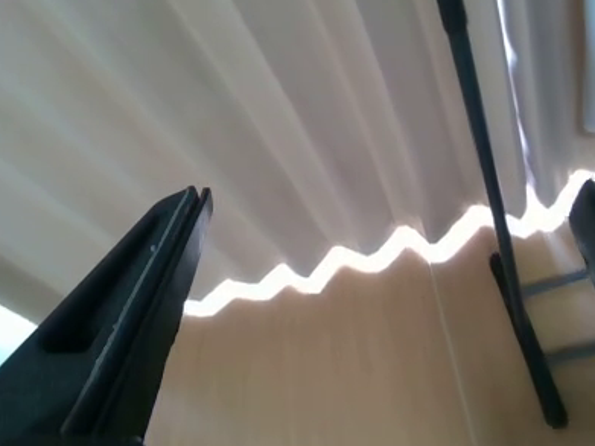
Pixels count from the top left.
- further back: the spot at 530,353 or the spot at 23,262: the spot at 23,262
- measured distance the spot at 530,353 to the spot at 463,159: 43 centimetres
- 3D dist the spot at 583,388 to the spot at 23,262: 128 centimetres
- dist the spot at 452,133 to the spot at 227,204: 51 centimetres
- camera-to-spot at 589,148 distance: 102 centimetres
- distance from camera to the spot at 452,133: 102 centimetres
